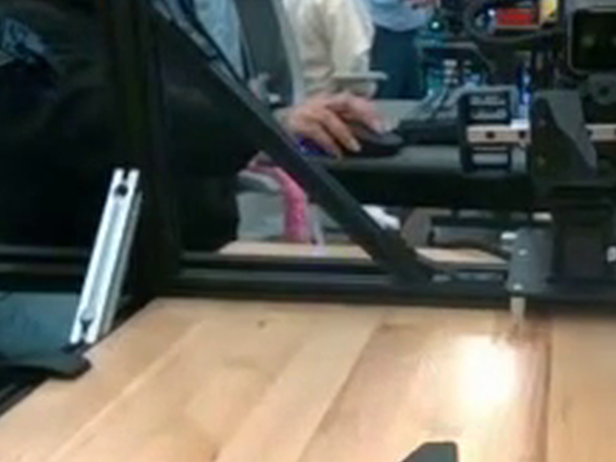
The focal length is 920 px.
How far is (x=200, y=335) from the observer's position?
2.376 feet

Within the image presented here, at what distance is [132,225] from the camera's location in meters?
0.796

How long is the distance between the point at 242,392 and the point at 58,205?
1.173 feet

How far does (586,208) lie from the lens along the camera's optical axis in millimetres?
716

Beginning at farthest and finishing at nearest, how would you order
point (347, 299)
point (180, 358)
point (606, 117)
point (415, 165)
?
point (415, 165)
point (347, 299)
point (180, 358)
point (606, 117)

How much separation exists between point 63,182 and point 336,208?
0.872ft

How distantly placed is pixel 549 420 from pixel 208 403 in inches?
8.51

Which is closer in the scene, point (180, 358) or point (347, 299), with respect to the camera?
point (180, 358)

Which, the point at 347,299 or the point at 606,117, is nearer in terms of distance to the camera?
the point at 606,117

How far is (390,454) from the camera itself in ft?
1.690

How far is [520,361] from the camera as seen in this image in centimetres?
63.9

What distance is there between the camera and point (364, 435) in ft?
1.779

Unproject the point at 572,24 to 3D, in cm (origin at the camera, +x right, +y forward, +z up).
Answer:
(16.1, 55.9, 12.8)

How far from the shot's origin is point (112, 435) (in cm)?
56.9

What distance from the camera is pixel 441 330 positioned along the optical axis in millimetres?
707

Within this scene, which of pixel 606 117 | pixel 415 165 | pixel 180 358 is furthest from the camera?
pixel 415 165

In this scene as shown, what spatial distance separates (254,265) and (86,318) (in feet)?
0.529

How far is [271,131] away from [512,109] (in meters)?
0.251

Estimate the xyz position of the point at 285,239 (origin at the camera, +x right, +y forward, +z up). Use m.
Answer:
(-0.019, 0.943, -0.010)

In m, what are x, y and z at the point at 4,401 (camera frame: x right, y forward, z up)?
(-0.186, 0.626, -0.109)

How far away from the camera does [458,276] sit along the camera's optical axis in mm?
774

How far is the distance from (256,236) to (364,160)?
0.692 feet

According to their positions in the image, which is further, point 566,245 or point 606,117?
point 566,245
